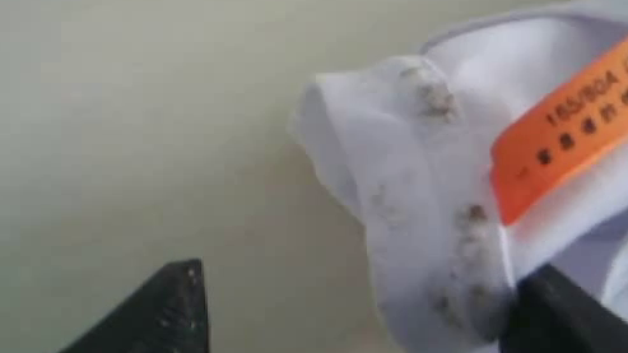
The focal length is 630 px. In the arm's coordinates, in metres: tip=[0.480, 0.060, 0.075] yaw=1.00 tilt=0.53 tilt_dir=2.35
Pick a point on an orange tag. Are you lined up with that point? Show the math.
Orange tag: at (594, 119)
Where the gripper would land: (310, 273)
Gap right in the image ≈ 0.039 m
Gap up in the image ≈ 0.033 m
Image right, in the arm's axes = (cos(yaw), sin(yaw)) = (cos(1.00), sin(1.00)) = (0.540, 0.841)
Image up, in the arm's axes = (-sin(yaw), cos(yaw)) = (-0.841, 0.540)
Move = gap right × image right + gap up × image up = 0.039 × (0.540, 0.841) + 0.033 × (-0.841, 0.540) = (-0.007, 0.051) m
Target = tip + move = (0.480, 0.060) + (-0.007, 0.051) = (0.473, 0.111) m
Length of the move = √((-0.007)² + 0.051²) = 0.051 m
Lined up (within 0.02 m)? 0.051 ≥ 0.02, so no
